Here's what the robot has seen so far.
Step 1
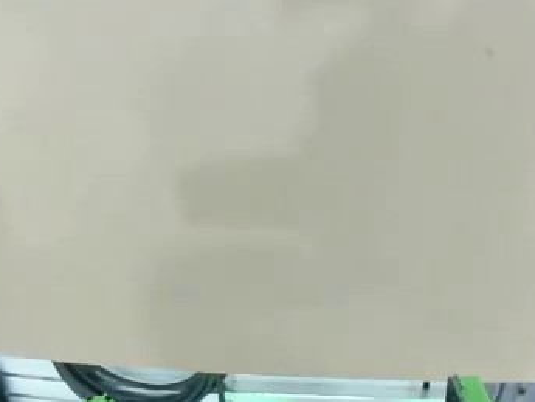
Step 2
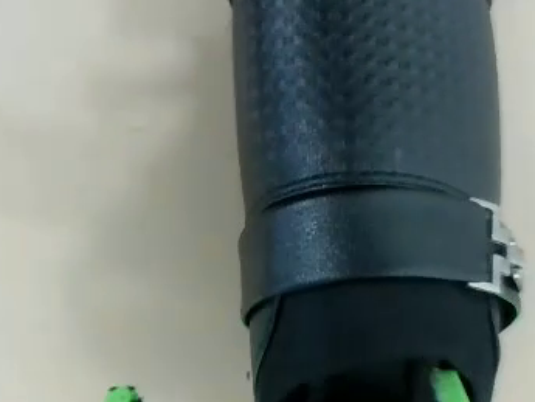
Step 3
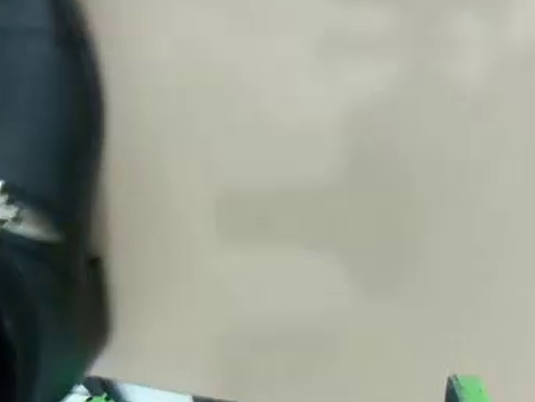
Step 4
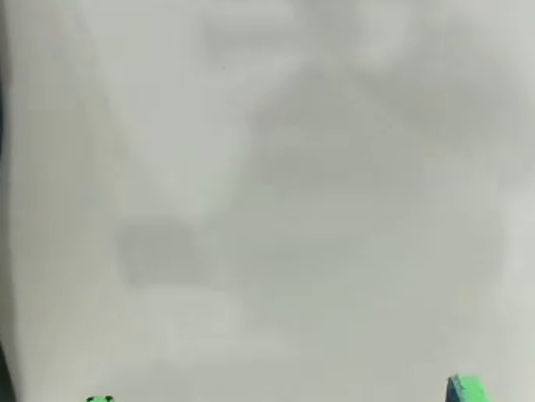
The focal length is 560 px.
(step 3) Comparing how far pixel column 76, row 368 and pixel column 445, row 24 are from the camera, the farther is pixel column 76, row 368.
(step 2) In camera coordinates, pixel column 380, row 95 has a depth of 13.7 cm.
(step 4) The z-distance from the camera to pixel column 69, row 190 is 22.6 cm.
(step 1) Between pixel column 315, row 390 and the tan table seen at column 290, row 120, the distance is 31.4 cm.
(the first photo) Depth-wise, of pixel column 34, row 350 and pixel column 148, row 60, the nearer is pixel column 148, row 60.
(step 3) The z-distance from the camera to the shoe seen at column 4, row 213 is 23.4 cm.
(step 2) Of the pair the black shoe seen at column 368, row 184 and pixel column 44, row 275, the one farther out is pixel column 44, row 275.
